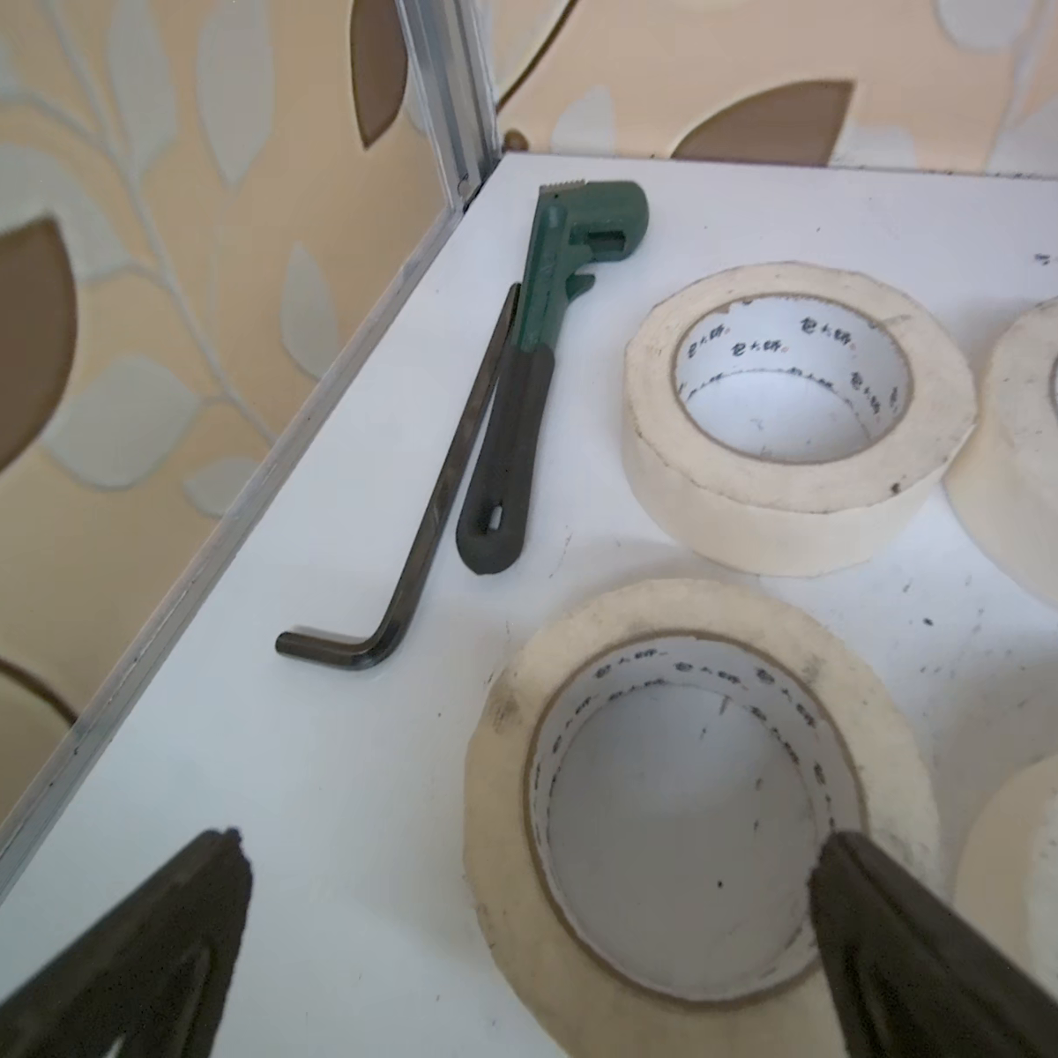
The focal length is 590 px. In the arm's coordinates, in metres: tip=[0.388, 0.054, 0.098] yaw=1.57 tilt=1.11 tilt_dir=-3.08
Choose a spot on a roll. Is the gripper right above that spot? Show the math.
Roll: pixel (696, 609)
Going straight down, the gripper lands at: (560, 901)
Offset right in the picture ≈ 0.042 m
Offset up in the picture ≈ 0.066 m
Picture right, in the arm's axes = (cos(yaw), sin(yaw)) = (cos(1.57), sin(1.57)) = (0.001, 1.000)
Picture up, in the arm's axes = (-sin(yaw), cos(yaw)) = (-1.000, 0.001)
Move = offset right × picture right + offset up × picture up = 0.042 × (0.001, 1.000) + 0.066 × (-1.000, 0.001) = (-0.066, 0.042) m
Goal = tip + move = (0.388, 0.054) + (-0.066, 0.042) = (0.322, 0.096) m
Length of the move = √((-0.066)² + 0.042²) = 0.078 m
Lined up (within 0.02 m)? 0.078 ≥ 0.02, so no
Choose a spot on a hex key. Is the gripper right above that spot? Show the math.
Hex key: pixel (420, 549)
Going straight down, the gripper lands at: (560, 901)
Offset right in the picture ≈ -0.054 m
Offset up in the picture ≈ 0.116 m
Picture right, in the arm's axes = (cos(yaw), sin(yaw)) = (cos(1.57), sin(1.57)) = (0.001, 1.000)
Picture up, in the arm's axes = (-sin(yaw), cos(yaw)) = (-1.000, 0.001)
Move = offset right × picture right + offset up × picture up = -0.054 × (0.001, 1.000) + 0.116 × (-1.000, 0.001) = (-0.116, -0.054) m
Goal = tip + move = (0.388, 0.054) + (-0.116, -0.054) = (0.272, 0.000) m
Length of the move = √((-0.116)² + (-0.054)²) = 0.128 m
Lined up (within 0.02 m)? 0.128 ≥ 0.02, so no
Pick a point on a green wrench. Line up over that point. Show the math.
Green wrench: pixel (568, 265)
Going straight down, the gripper lands at: (560, 901)
Offset right in the picture ≈ 0.012 m
Offset up in the picture ≈ 0.253 m
Picture right, in the arm's axes = (cos(yaw), sin(yaw)) = (cos(1.57), sin(1.57)) = (0.001, 1.000)
Picture up, in the arm's axes = (-sin(yaw), cos(yaw)) = (-1.000, 0.001)
Move = offset right × picture right + offset up × picture up = 0.012 × (0.001, 1.000) + 0.253 × (-1.000, 0.001) = (-0.253, 0.012) m
Goal = tip + move = (0.388, 0.054) + (-0.253, 0.012) = (0.135, 0.066) m
Length of the move = √((-0.253)² + 0.012²) = 0.253 m
Lined up before the move (within 0.02 m)? 0.253 ≥ 0.02, so no
